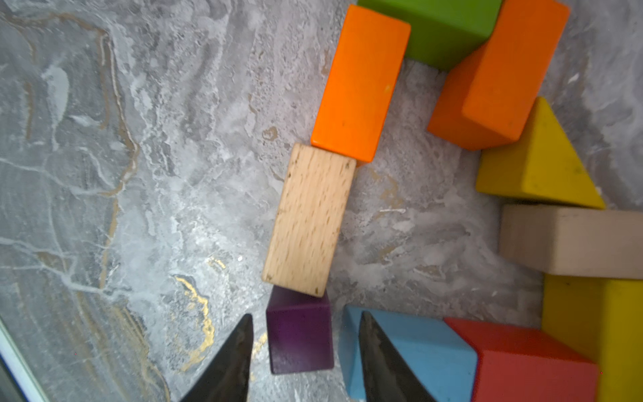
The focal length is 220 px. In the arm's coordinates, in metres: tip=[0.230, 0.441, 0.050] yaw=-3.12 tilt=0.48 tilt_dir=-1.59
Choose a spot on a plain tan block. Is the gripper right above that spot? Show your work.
Plain tan block: at (318, 180)
Spot straight below the gripper: (309, 323)
Offset right in the image: about 0.003 m
Offset up in the image: about 0.058 m
Image right, in the arm's axes = (cos(yaw), sin(yaw)) = (cos(-3.12), sin(-3.12)) = (-1.000, -0.022)
Image up, in the arm's axes = (-sin(yaw), cos(yaw)) = (0.022, -1.000)
Move = offset right * image right + offset up * image up = 0.003 * (-1.000, -0.022) + 0.058 * (0.022, -1.000) = (-0.002, -0.058) m
New position = tip + move = (0.230, 0.441) + (-0.002, -0.058) = (0.228, 0.383) m
Length of the move = sqrt((-0.002)^2 + (-0.058)^2) = 0.058 m
Lined up (within 0.02 m)? 0.058 >= 0.02, so no
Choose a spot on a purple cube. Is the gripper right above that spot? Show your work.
Purple cube: at (298, 313)
Spot straight below the gripper: (309, 323)
Offset right in the image: about -0.005 m
Offset up in the image: about 0.004 m
Image right, in the arm's axes = (cos(yaw), sin(yaw)) = (cos(-3.12), sin(-3.12)) = (-1.000, -0.022)
Image up, in the arm's axes = (-sin(yaw), cos(yaw)) = (0.022, -1.000)
Move = offset right * image right + offset up * image up = -0.005 * (-1.000, -0.022) + 0.004 * (0.022, -1.000) = (0.005, -0.004) m
New position = tip + move = (0.230, 0.441) + (0.005, -0.004) = (0.235, 0.437) m
Length of the move = sqrt(0.005^2 + (-0.004)^2) = 0.006 m
Lined up (within 0.02 m)? 0.006 < 0.02, so yes
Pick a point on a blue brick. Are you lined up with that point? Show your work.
Blue brick: at (440, 357)
Spot straight below the gripper: (309, 323)
Offset right in the image: about 0.062 m
Offset up in the image: about -0.017 m
Image right, in the arm's axes = (cos(yaw), sin(yaw)) = (cos(-3.12), sin(-3.12)) = (-1.000, -0.022)
Image up, in the arm's axes = (-sin(yaw), cos(yaw)) = (0.022, -1.000)
Move = offset right * image right + offset up * image up = 0.062 * (-1.000, -0.022) + (-0.017) * (0.022, -1.000) = (-0.062, 0.016) m
New position = tip + move = (0.230, 0.441) + (-0.062, 0.016) = (0.168, 0.457) m
Length of the move = sqrt((-0.062)^2 + 0.016^2) = 0.064 m
Lined up (within 0.02 m)? 0.064 >= 0.02, so no
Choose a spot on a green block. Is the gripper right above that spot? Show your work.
Green block: at (452, 25)
Spot straight below the gripper: (309, 323)
Offset right in the image: about 0.061 m
Offset up in the image: about 0.122 m
Image right, in the arm's axes = (cos(yaw), sin(yaw)) = (cos(-3.12), sin(-3.12)) = (-1.000, -0.022)
Image up, in the arm's axes = (-sin(yaw), cos(yaw)) = (0.022, -1.000)
Move = offset right * image right + offset up * image up = 0.061 * (-1.000, -0.022) + 0.122 * (0.022, -1.000) = (-0.058, -0.123) m
New position = tip + move = (0.230, 0.441) + (-0.058, -0.123) = (0.172, 0.318) m
Length of the move = sqrt((-0.058)^2 + (-0.123)^2) = 0.136 m
Lined up (within 0.02 m)? 0.136 >= 0.02, so no
